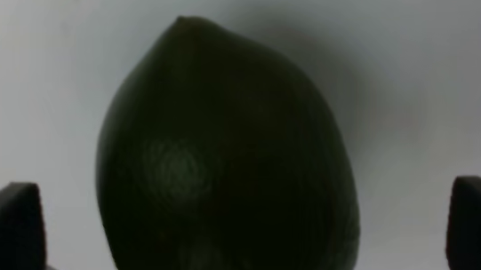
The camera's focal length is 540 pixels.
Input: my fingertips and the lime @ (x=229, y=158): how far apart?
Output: About 0.022 metres.
